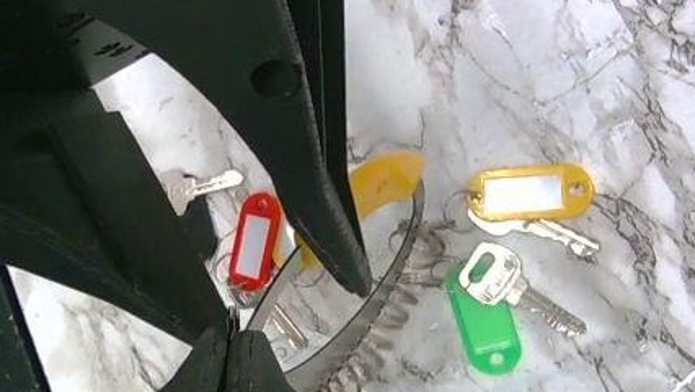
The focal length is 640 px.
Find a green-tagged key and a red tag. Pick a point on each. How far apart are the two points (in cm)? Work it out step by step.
Green-tagged key: pixel (485, 325), depth: about 26.7 cm
Red tag: pixel (256, 236), depth: about 31.4 cm
Difference across the image: about 10.3 cm
Depth difference = 31.4 - 26.7 = 4.7 cm
Distance = sqrt(difference across the image^2 + depth difference^2) = sqrt(10.3^2 + 4.7^2) = 11.3 cm
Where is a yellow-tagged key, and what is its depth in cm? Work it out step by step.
Position in the image: (550, 190)
Edge pixels: (530, 166), (533, 217)
Size in the image = sqrt((533 - 530)^2 + (217 - 166)^2) = 51 px
Physical size: about 2.1 cm
Distance = focal length * physical size / size in the image = 640 * 2.1 / 51 = 26.4 cm
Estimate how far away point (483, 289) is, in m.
0.268
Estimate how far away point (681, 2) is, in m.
0.244
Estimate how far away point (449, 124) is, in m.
0.281
